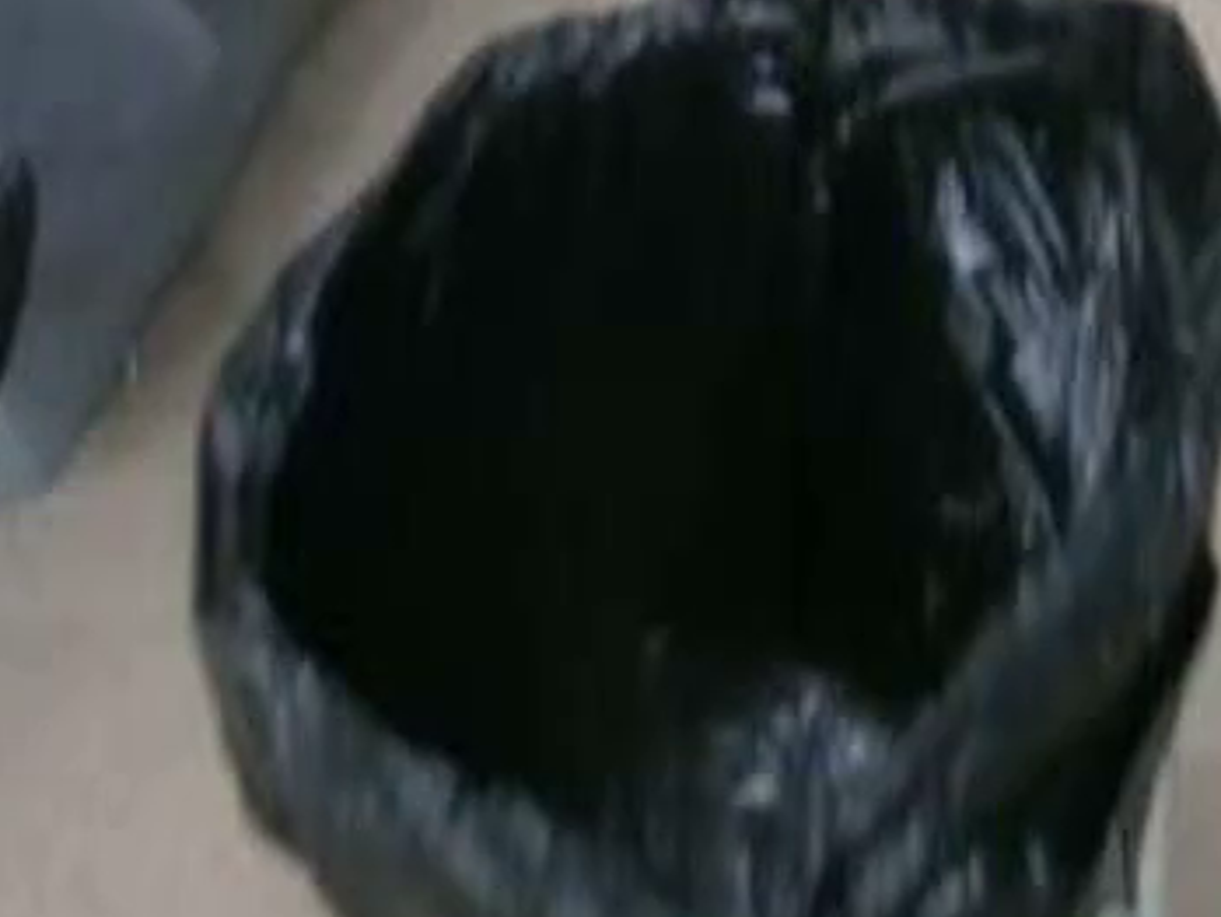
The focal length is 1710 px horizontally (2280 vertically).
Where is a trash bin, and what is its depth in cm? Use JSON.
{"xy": [771, 628], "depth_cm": 58.4}
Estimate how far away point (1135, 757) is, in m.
0.347
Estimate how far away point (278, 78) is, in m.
1.078
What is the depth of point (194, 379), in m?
0.906
